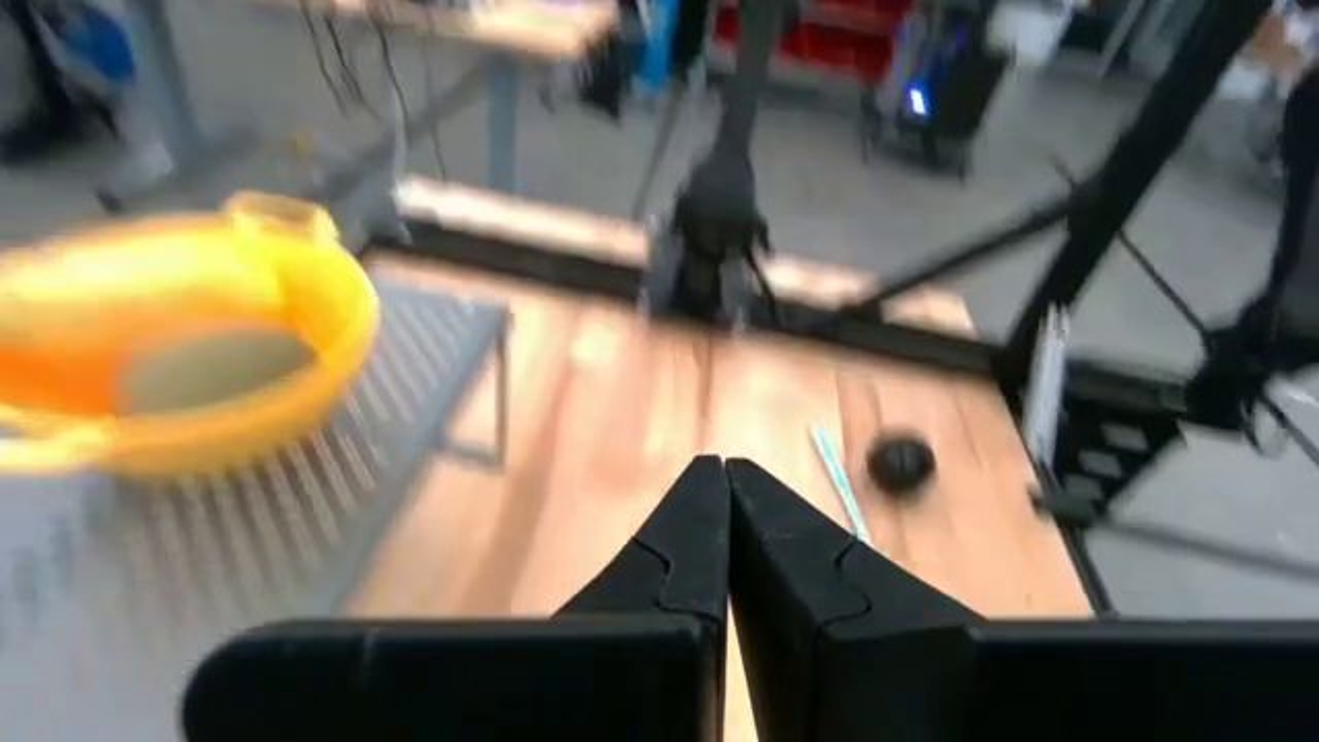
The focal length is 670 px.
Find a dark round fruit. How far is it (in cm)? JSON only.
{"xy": [899, 460], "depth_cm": 57.3}
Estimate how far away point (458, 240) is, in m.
0.78
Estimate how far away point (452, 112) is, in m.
3.22
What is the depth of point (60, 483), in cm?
29.5
